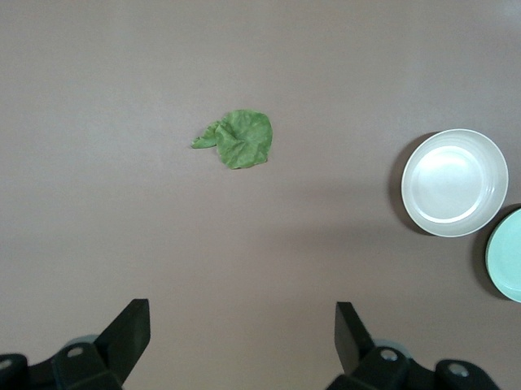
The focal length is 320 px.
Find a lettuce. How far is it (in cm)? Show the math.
Pixel: (241, 138)
Opposite edges: (194, 139), (271, 139)
Span in pixels = 271 - 194 = 77 px
Actual span ~ 13.9 cm
Depth = focal length * actual span / span in pixels = 320 * 13.9 / 77 = 57.8 cm
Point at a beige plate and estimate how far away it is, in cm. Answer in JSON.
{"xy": [455, 183], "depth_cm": 58.5}
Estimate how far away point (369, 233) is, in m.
0.602
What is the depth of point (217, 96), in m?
0.561
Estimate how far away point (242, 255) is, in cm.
59.9
